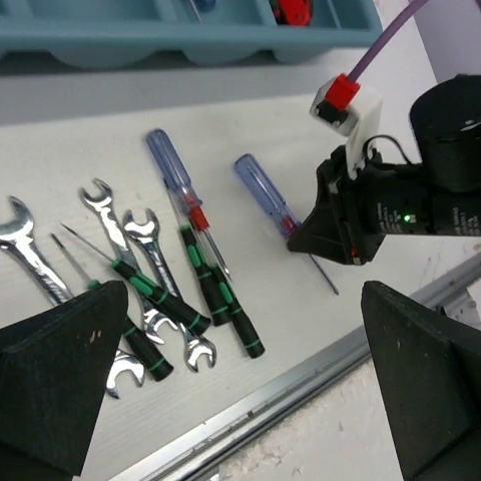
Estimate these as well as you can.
lateral gap from the jaws to the metal rail at (x=266, y=416): 1.3 centimeters to the right
the metal rail at (x=266, y=416) depth along approach from fingertips: 2.8 centimeters
